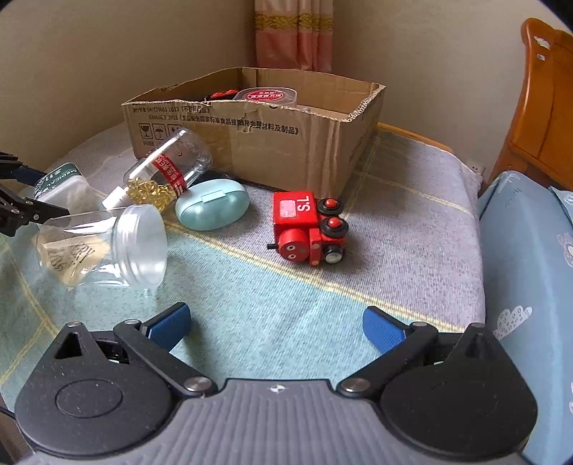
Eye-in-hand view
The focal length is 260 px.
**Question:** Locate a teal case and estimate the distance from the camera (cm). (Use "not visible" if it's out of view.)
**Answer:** (x=213, y=204), 19.2 centimetres

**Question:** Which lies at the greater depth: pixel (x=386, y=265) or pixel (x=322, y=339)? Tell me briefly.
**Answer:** Seen from the camera, of pixel (x=386, y=265) and pixel (x=322, y=339) the further one is pixel (x=386, y=265).

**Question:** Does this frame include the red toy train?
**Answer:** yes

